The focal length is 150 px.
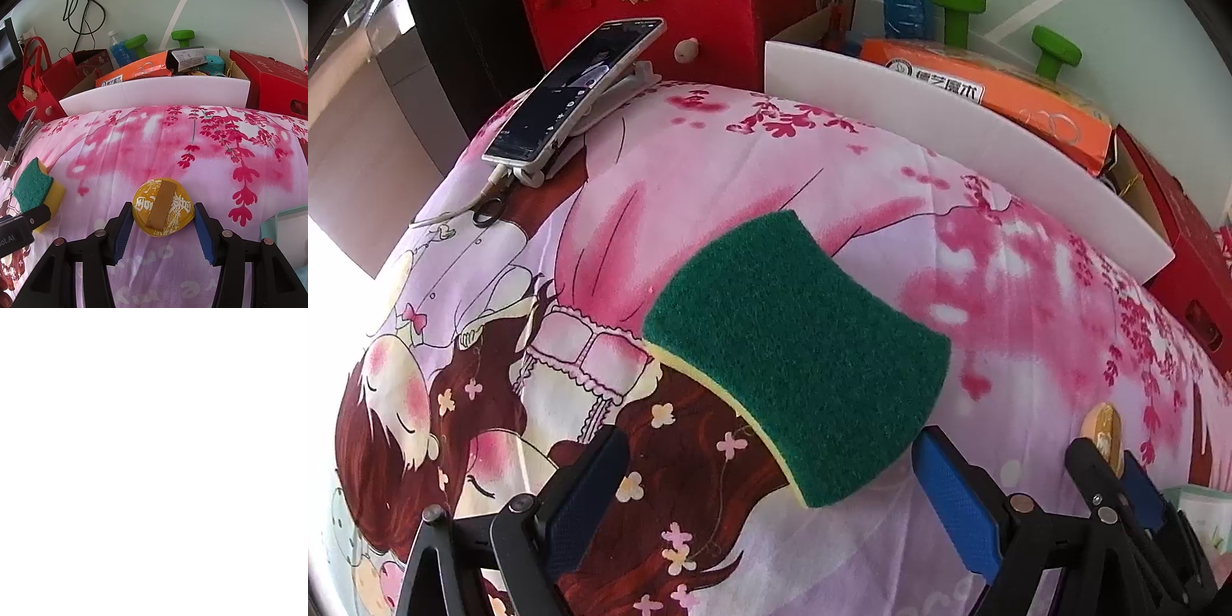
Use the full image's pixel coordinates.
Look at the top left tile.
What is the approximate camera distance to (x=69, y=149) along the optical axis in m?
0.205

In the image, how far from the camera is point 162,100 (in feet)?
0.801

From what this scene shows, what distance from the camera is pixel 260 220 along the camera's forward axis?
95 mm

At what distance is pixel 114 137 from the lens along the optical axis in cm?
19.7

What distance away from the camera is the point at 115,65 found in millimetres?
487

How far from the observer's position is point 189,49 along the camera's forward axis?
23.3cm

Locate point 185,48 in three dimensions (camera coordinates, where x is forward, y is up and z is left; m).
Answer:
(0.223, 0.207, -0.056)

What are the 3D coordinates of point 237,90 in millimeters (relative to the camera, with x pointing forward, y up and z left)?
(199, 110, -136)

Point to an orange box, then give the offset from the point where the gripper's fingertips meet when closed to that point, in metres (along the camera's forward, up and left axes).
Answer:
(133, 71), offset (0.117, 0.204, 0.048)

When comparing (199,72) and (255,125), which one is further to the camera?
(199,72)

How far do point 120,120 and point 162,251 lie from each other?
19.0 centimetres

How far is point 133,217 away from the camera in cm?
11.1

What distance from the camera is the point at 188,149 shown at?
16.0 centimetres

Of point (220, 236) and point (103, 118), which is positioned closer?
point (220, 236)

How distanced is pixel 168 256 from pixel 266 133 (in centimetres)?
18.9

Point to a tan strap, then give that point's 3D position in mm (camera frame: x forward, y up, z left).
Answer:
(163, 207), at (107, -41, -7)

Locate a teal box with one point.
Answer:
(306,249)

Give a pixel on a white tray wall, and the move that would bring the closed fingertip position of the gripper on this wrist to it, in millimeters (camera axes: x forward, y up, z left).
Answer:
(154, 91), offset (112, 157, 7)

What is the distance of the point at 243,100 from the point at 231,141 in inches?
4.46

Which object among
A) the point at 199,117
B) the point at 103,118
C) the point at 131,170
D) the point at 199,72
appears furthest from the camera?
the point at 199,72

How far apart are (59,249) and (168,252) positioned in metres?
0.083

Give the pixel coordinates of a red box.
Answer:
(285, 87)
